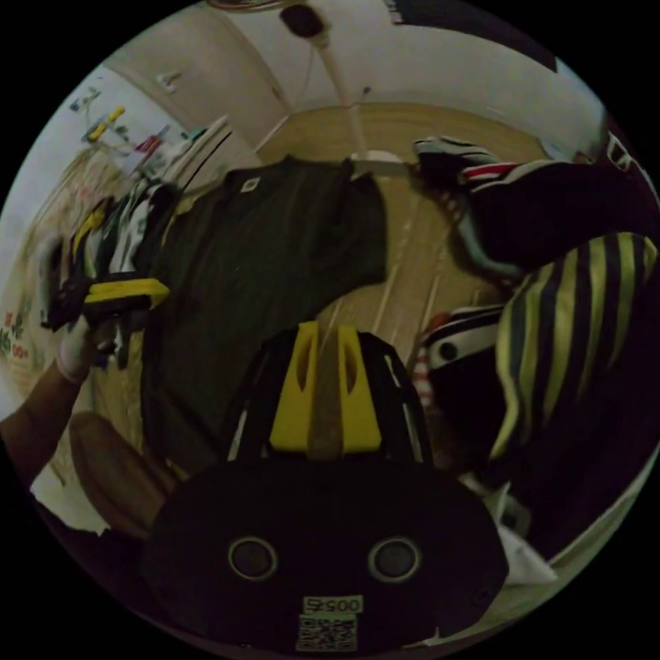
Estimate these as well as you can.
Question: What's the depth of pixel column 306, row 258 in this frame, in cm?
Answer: Maybe 31.9 cm.

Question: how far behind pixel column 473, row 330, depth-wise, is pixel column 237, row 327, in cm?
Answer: It's 16.5 cm farther away.

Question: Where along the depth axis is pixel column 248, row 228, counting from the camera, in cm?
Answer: About 37.8 cm.

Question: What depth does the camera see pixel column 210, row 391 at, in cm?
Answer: Approximately 34.0 cm.

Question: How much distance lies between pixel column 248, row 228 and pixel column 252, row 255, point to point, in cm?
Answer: Roughly 8.2 cm.

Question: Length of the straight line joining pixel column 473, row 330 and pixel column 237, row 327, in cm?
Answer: ~36.0 cm

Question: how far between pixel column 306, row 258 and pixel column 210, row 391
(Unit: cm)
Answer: Roughly 31.4 cm.

